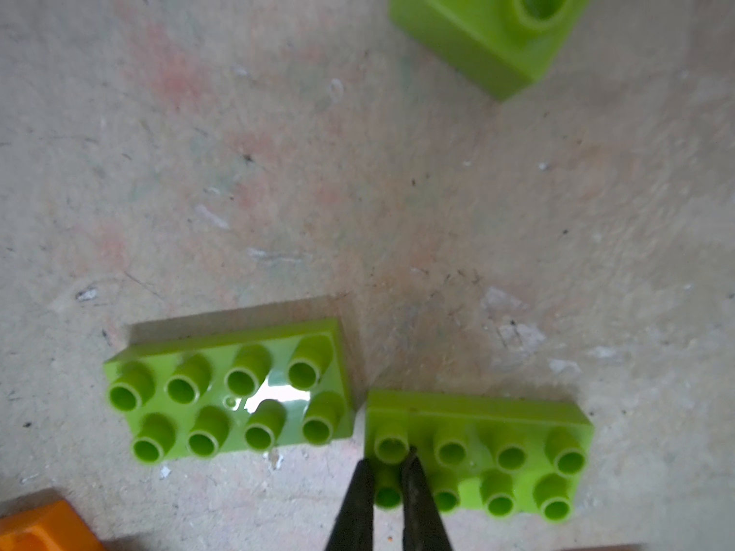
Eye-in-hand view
If the gripper ignored the item closer to the image's top edge, which of the orange brick @ column 39, row 544 or the green square brick @ column 498, row 39 would it pick?
(A) the orange brick
(B) the green square brick
A
Rotate this image 180 degrees: would the green square brick @ column 498, row 39 then appear higher than the lime green lego brick @ column 501, row 452?
(A) yes
(B) no
B
If the two objects were actually the same size, which would look bigger in the image, the lime green lego brick @ column 501, row 452 or the green square brick @ column 498, row 39?
(A) the lime green lego brick
(B) the green square brick
B
Which direction should the green square brick @ column 498, row 39 be pushed, toward the camera or away from the camera, so it ends up the same distance from the lens as the lime green lego brick @ column 501, row 452?
(A) toward the camera
(B) away from the camera
B
Is the lime green lego brick @ column 501, row 452 neither left of the centre nor in the exact middle of the photo?
(A) yes
(B) no
A
Would lifting the orange brick @ column 39, row 544 straight up in the picture leave it on the right side of the image?
(A) yes
(B) no
B
